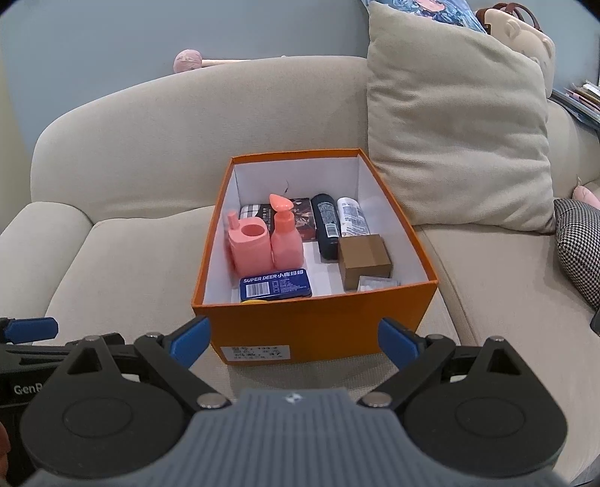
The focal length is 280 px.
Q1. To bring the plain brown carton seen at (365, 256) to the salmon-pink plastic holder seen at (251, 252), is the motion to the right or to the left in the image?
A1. left

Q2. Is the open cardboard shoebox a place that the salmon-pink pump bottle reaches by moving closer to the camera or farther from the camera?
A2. closer

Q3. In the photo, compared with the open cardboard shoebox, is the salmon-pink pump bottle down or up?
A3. up

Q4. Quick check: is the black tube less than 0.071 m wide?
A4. yes

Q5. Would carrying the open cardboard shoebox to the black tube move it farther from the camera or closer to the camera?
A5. farther

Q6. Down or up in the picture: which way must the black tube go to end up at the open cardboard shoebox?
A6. down

